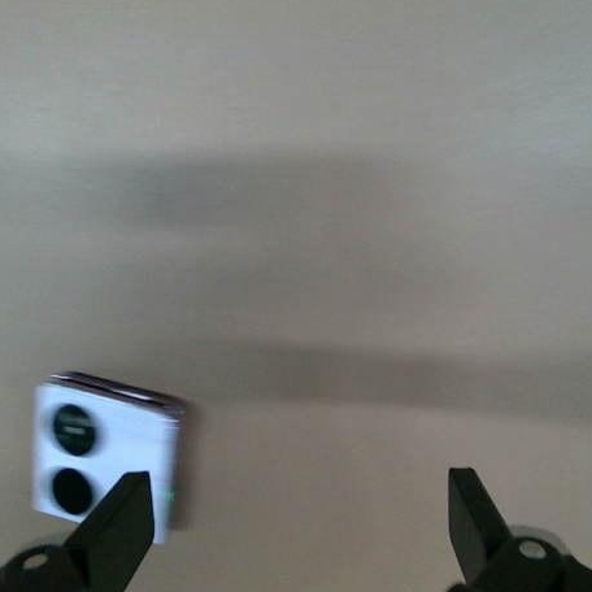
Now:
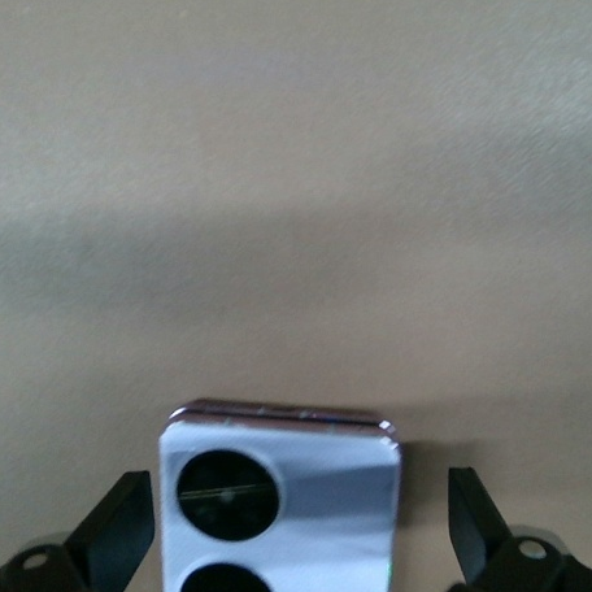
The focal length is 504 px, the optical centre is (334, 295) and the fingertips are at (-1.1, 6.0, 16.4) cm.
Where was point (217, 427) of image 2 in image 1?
[74, 390]
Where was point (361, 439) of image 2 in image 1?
[152, 413]
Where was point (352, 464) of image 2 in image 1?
[145, 425]
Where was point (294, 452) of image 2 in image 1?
[113, 413]
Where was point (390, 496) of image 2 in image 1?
[164, 448]
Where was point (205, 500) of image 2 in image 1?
[62, 430]
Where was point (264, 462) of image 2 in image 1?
[96, 415]
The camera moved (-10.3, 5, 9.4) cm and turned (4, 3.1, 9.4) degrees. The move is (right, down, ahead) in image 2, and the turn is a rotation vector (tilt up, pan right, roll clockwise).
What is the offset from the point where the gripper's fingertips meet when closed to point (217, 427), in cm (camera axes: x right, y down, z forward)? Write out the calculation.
Match in image 1: (74, 390)
Lens distortion: small
Without the rotation = (74, 390) rotated by (-4, -3.1, -9.4) degrees = (56, 476)
Disparity in x = 56 − 217 = -161 px
Pixels from centre = 56 − 334 = -278 px
Depth = (focal length × move right − pixels from centre × move ahead) / disparity = (504 × (-10.3) − (-278) × 9.4) / (-161) = (-5191.2 − (-2613.2)) / (-161) = -2578 / (-161) = 16.0 cm
Right of the camera = (x − centre x) × depth / focal length = (217 − 334) × 16.0 / 504 = -3.7 cm
Down from the camera = (y − centre y) × depth / focal length = (427 − 295) × 16.0 / 504 = 4.2 cm
Offset = (right, down, depth) − fingertips = (-3.7, 4.2, 16.0) − (-1.1, 6.0, 16.4) = (-2.6, -1.8, -0.4) cm
Between the fingers? no
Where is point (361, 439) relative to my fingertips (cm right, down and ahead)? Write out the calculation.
Match in image 1: (152, 413)
Lens distortion: small
Without the rotation = (152, 413) rotated by (-4, -3.1, -9.4) degrees = (142, 485)
Disparity in x = 142 − 361 = -219 px
Pixels from centre = 142 − 334 = -192 px
Depth = (focal length × move right − pixels from centre × move ahead) / disparity = (504 × (-10.3) − (-192) × 9.4) / (-219) = (-5191.2 − (-1804.8)) / (-219) = -3386.4 / (-219) = 15.5 cm
Right of the camera = (x − centre x) × depth / focal length = (361 − 334) × 15.5 / 504 = 0.8 cm
Down from the camera = (y − centre y) × depth / focal length = (439 − 295) × 15.5 / 504 = 4.4 cm
Offset = (right, down, depth) − fingertips = (0.8, 4.4, 15.5) − (-1.1, 6.0, 16.4) = (1.9, -1.6, -0.9) cm
Between the fingers? maybe
